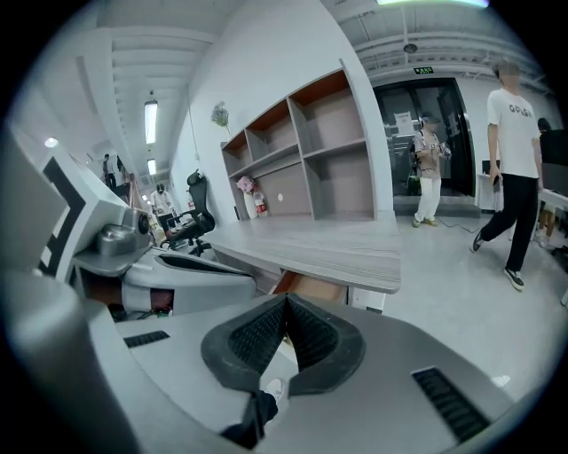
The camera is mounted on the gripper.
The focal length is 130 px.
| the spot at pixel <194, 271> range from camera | 0.084 m |
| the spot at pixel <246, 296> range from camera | 0.111 m |
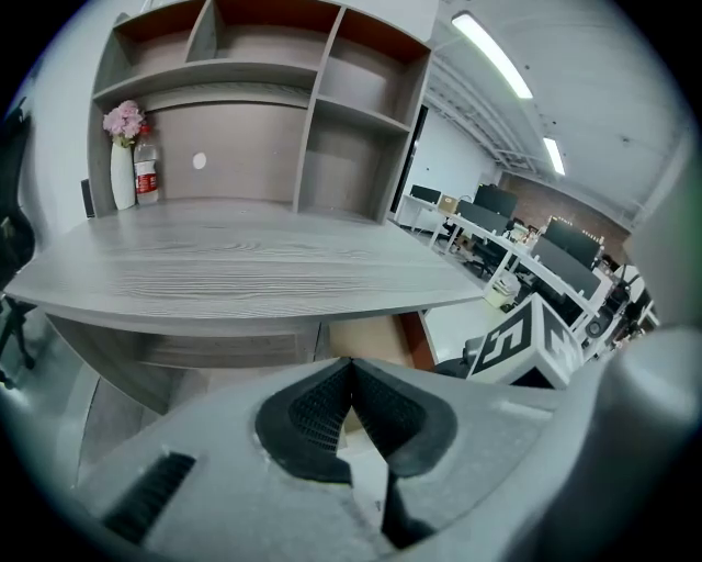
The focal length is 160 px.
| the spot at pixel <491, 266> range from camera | 2.495 m |
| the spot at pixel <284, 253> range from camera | 0.218 m |
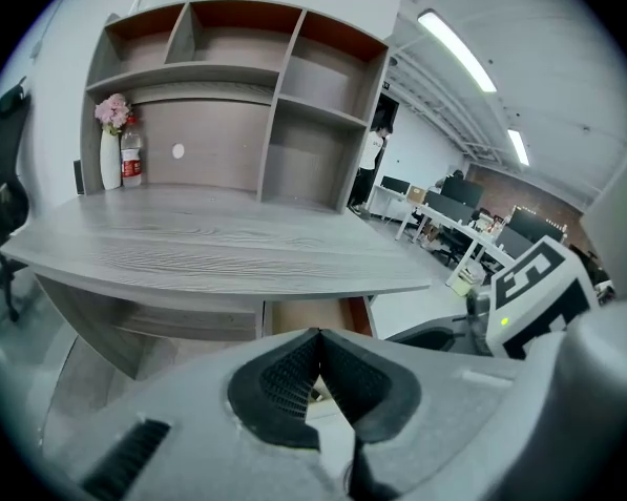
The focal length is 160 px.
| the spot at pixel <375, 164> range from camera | 3.145 m |
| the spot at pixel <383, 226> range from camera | 3.203 m |
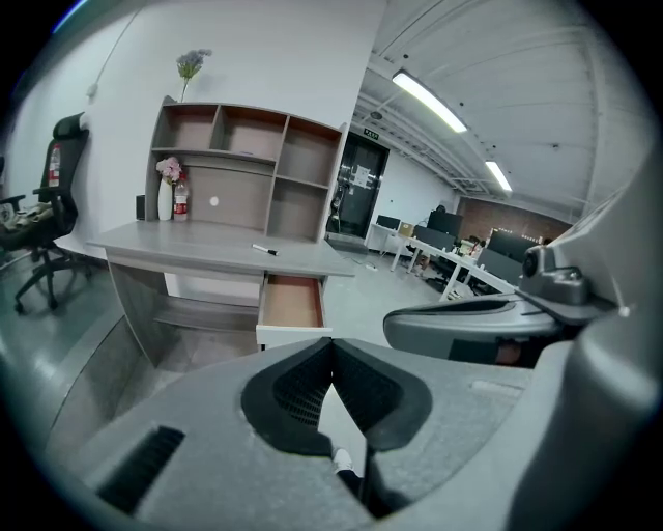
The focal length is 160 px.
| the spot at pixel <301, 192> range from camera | 0.775 m |
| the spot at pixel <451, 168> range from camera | 3.342 m |
